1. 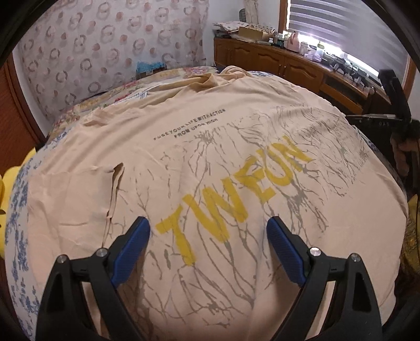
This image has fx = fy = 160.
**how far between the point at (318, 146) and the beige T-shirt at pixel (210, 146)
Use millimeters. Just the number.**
140

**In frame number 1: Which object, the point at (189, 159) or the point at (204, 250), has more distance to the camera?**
point at (189, 159)

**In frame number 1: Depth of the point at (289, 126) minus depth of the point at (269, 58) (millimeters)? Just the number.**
-965

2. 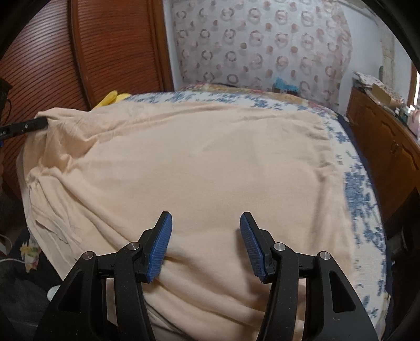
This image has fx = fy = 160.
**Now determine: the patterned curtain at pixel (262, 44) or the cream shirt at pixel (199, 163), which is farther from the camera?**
patterned curtain

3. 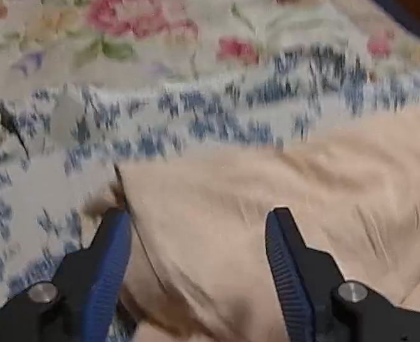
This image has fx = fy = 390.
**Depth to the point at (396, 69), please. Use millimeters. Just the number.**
825

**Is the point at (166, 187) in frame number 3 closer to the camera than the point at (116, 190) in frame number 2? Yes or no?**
No.

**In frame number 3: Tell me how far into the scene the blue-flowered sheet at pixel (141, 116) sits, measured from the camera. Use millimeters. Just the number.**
649

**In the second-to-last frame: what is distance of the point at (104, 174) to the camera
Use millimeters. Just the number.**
190

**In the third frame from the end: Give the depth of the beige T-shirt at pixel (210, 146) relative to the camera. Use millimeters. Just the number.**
168

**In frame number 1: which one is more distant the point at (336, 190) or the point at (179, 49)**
point at (179, 49)

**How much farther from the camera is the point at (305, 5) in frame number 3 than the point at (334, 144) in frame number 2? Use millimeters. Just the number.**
780

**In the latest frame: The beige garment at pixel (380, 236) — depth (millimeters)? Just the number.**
230

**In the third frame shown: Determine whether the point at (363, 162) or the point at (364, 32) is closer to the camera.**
point at (363, 162)

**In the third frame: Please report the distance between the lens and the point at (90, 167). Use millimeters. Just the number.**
254

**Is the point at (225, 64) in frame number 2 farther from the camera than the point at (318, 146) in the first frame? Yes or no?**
Yes.

